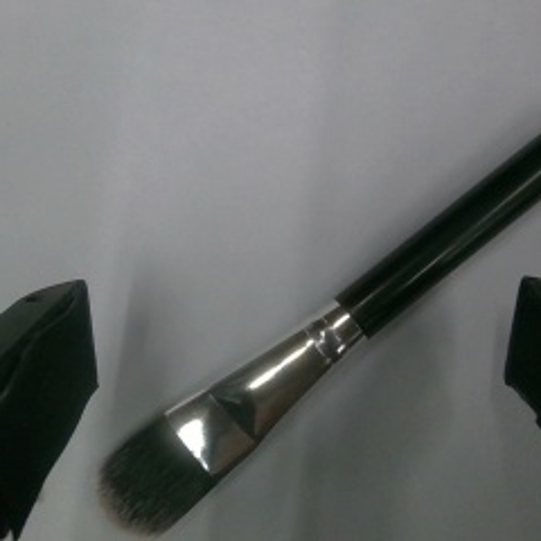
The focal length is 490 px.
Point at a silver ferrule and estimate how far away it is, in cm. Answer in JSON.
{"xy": [224, 420], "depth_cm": 10.6}
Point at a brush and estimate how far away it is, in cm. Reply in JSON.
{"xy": [176, 456], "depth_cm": 10.6}
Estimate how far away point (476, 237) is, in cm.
10.8
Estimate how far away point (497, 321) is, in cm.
11.4
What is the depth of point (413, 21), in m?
0.12
